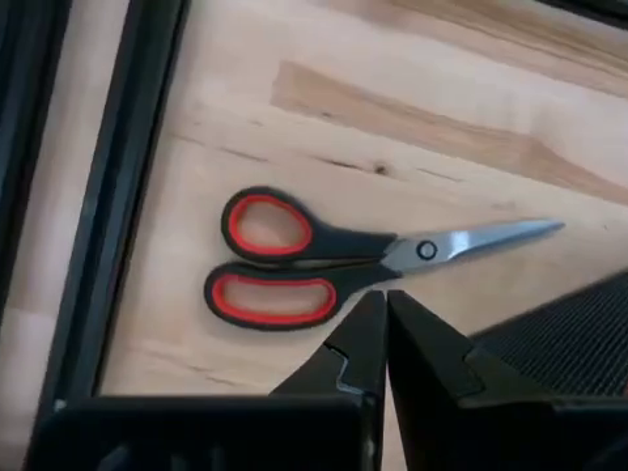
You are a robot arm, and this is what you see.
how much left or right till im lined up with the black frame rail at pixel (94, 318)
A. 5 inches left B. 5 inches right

A. 5 inches left

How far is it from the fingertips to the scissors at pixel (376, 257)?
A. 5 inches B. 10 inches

A. 5 inches

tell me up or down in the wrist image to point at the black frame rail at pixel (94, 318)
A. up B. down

B. down

